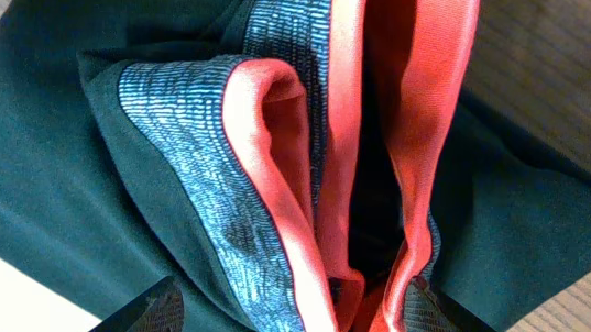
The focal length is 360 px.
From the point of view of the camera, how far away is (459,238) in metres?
0.136

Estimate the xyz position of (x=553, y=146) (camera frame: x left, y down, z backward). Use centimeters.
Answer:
(-9.8, -0.7, -13.6)

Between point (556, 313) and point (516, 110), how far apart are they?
0.306 feet

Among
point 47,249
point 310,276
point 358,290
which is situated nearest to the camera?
point 310,276

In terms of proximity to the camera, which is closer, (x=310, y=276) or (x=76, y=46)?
(x=310, y=276)

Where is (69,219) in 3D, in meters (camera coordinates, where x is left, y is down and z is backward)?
(0.097, 0.023, -0.151)

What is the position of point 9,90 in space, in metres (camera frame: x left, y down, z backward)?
(0.111, -0.029, -0.137)

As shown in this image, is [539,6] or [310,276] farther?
[539,6]

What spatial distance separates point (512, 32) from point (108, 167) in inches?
6.32

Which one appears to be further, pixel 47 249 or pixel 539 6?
pixel 47 249

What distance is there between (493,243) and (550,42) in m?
0.075

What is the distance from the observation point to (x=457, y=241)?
5.35 inches

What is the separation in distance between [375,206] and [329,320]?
0.157 ft

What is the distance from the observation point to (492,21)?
0.426 ft

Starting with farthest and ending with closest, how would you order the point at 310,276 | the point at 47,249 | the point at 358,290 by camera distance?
the point at 47,249
the point at 358,290
the point at 310,276

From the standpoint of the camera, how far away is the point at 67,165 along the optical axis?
0.142 m

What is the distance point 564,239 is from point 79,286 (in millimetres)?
209

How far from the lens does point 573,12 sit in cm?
12.3

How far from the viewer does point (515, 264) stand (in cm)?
13.5

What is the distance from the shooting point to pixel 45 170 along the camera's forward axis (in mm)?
145

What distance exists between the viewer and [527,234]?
0.438 feet

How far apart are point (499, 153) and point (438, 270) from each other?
0.164 ft

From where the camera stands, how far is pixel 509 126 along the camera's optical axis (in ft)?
0.449
